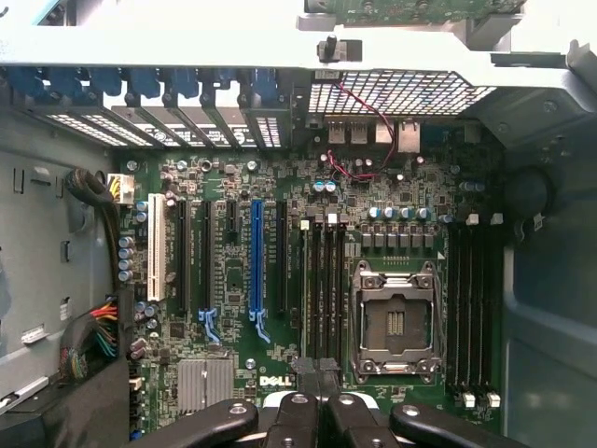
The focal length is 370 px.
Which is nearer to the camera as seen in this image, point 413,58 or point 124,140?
point 413,58

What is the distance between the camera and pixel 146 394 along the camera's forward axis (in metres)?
0.307

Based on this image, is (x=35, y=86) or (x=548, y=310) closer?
(x=35, y=86)

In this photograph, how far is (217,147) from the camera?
11.82 inches

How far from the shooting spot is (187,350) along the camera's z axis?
30.8cm

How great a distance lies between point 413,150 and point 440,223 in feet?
0.231

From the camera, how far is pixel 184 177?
1.010 feet

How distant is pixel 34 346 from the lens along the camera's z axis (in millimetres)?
218

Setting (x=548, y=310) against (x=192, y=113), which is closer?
(x=192, y=113)

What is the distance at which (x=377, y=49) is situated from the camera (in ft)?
0.517

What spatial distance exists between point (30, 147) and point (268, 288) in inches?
7.50

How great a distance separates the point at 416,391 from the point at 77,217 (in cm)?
30.1

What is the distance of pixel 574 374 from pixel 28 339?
33.7 centimetres

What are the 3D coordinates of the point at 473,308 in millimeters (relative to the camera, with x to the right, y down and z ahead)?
(148, 68, 308)

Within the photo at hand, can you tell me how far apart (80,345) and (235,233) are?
0.135 m

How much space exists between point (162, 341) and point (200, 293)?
0.051 meters

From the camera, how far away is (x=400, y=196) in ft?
1.014

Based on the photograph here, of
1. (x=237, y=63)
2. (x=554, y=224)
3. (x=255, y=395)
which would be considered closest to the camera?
(x=237, y=63)

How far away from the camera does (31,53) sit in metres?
0.155

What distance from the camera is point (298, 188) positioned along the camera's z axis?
0.309 meters

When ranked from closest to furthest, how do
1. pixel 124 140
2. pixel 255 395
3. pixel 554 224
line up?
pixel 554 224
pixel 124 140
pixel 255 395

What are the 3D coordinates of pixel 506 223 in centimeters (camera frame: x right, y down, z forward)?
(17.5, -0.4, 30.4)

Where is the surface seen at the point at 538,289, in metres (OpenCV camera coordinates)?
(0.180, 0.046, 0.271)
